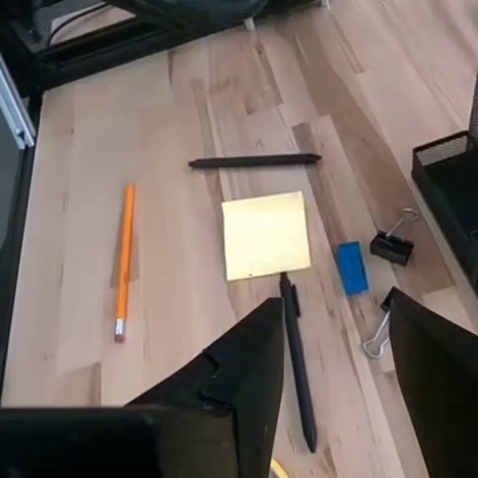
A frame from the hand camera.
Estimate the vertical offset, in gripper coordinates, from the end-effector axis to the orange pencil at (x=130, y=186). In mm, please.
Down by 55 millimetres.

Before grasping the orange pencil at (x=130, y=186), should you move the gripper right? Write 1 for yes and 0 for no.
0

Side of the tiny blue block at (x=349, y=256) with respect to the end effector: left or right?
Right.

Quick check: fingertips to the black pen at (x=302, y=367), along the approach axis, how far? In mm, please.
Approx. 180 millimetres.

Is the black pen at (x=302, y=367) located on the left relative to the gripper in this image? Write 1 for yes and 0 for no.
1

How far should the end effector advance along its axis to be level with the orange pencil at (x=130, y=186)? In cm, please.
Approx. 36.5 centimetres.

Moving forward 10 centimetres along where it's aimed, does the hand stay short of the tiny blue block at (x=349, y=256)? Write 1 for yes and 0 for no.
1

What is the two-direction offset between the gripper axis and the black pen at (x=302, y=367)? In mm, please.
Left by 11 millimetres; down by 152 millimetres.

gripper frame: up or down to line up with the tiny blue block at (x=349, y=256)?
Down.

